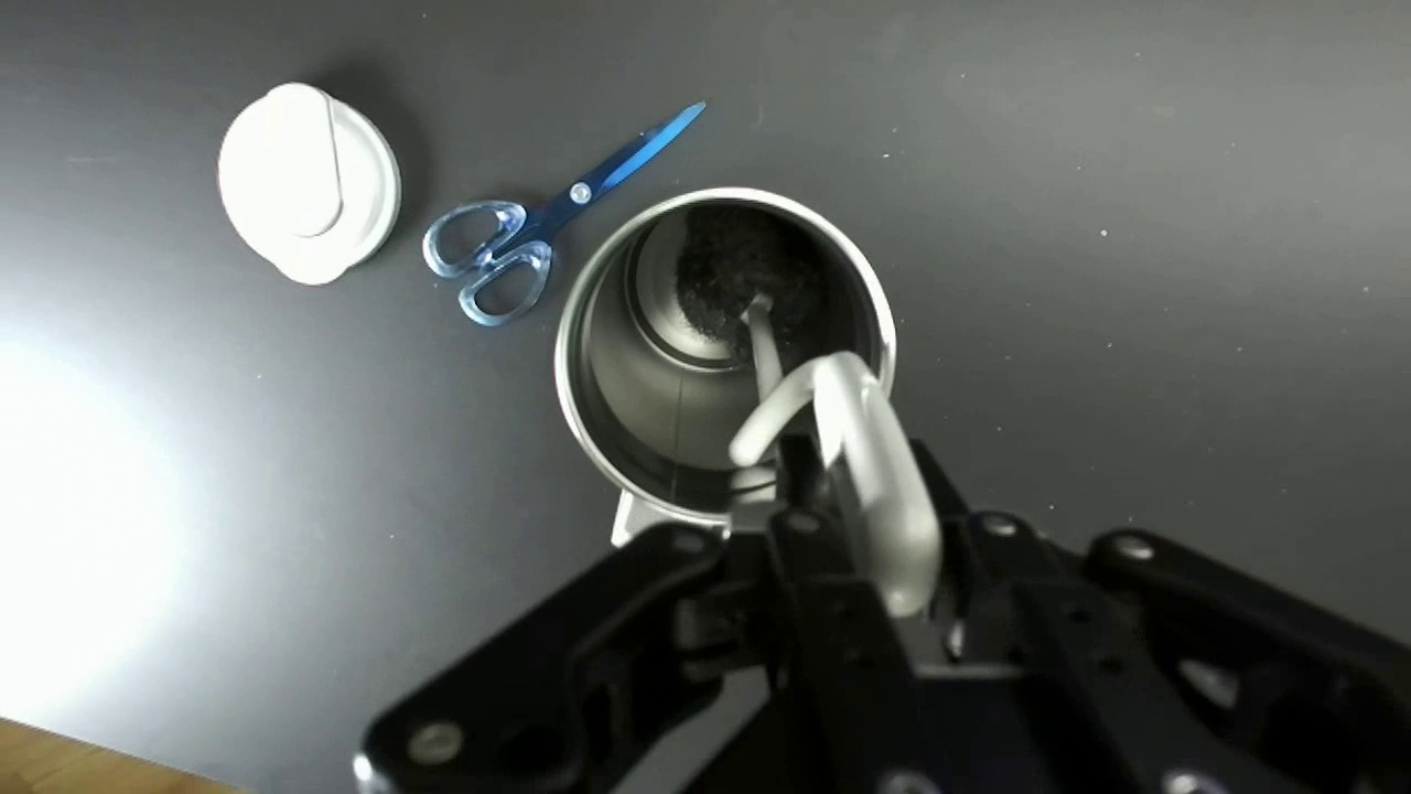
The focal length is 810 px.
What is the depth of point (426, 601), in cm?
47.5
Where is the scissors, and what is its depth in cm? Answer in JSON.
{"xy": [516, 246], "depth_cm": 41.9}
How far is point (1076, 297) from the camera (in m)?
0.431
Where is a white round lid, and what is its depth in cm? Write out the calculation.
Position in the image: (305, 169)
Edges: (246, 242), (367, 121)
Size in pixels = √((367 - 246)² + (242 - 121)²) = 171 px
Real size ≈ 8.8 cm
Depth = focal length · real size / size in pixels = 810 · 8.8 / 171 = 41.7 cm
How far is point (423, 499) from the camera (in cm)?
46.0
